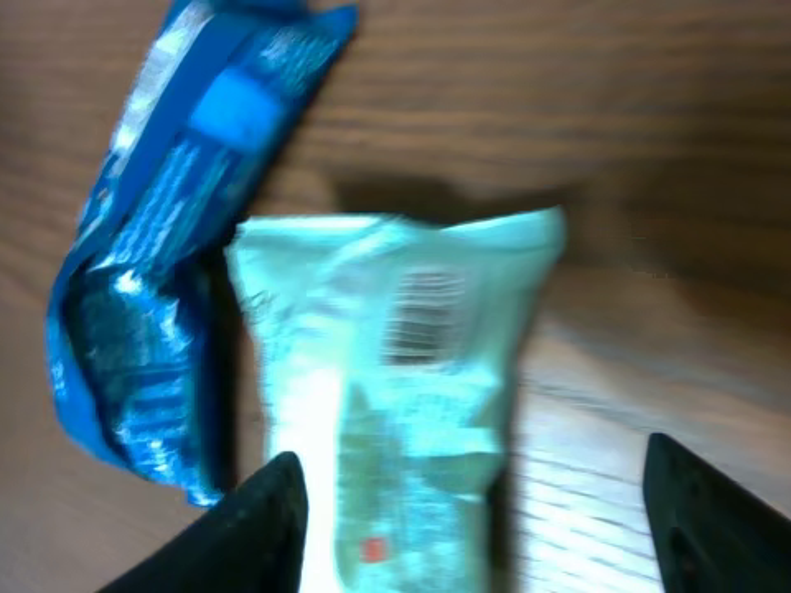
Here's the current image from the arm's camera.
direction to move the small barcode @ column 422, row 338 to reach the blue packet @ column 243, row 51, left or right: left
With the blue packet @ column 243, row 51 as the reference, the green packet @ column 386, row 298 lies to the right in the picture.
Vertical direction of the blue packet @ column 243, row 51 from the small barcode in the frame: up
